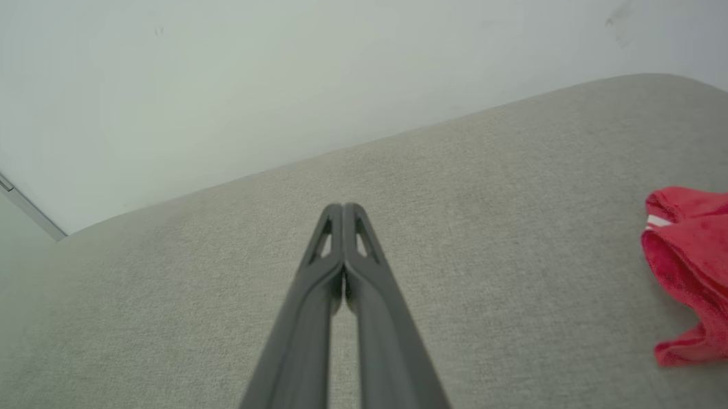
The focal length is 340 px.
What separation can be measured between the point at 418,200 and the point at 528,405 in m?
0.194

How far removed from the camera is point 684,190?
0.241 metres

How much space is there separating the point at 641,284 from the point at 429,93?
48.8 cm

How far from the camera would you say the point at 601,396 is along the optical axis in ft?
0.611

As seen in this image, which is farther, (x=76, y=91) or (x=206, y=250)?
(x=76, y=91)

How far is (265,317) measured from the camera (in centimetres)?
28.3

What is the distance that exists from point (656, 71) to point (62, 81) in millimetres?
1153

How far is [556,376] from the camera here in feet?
0.650

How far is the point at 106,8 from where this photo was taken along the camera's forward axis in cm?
56.0

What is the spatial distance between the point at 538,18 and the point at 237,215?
56.6cm

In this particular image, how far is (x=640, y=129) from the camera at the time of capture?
0.337m

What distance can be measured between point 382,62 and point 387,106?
0.084m

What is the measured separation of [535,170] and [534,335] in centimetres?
17.1

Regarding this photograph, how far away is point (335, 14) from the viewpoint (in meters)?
0.558

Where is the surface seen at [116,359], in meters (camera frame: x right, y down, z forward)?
(-0.232, 0.146, 0.297)

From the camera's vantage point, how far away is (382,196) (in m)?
0.367

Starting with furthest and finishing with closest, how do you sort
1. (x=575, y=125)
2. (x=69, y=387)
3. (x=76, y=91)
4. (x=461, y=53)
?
(x=76, y=91) > (x=461, y=53) > (x=575, y=125) > (x=69, y=387)

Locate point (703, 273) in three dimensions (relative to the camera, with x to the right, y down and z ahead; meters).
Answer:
(0.175, 0.036, 0.179)

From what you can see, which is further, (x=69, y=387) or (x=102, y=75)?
(x=102, y=75)

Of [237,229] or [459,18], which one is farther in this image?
[459,18]

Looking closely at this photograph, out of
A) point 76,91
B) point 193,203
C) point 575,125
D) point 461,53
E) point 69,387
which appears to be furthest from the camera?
point 76,91

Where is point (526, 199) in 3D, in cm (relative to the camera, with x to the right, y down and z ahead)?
(14.0, -0.5, 30.3)

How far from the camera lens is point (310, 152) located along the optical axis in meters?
0.716
